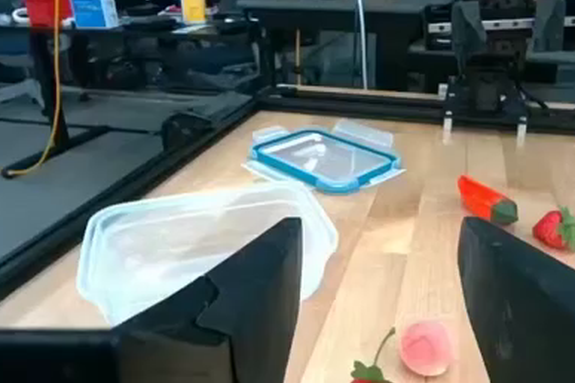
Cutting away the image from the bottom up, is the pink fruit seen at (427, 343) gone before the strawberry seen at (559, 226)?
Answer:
Yes
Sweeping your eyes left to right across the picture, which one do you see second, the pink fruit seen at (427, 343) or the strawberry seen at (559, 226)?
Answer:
The strawberry
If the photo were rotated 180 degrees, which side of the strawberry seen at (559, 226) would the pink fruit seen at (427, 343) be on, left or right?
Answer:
Right
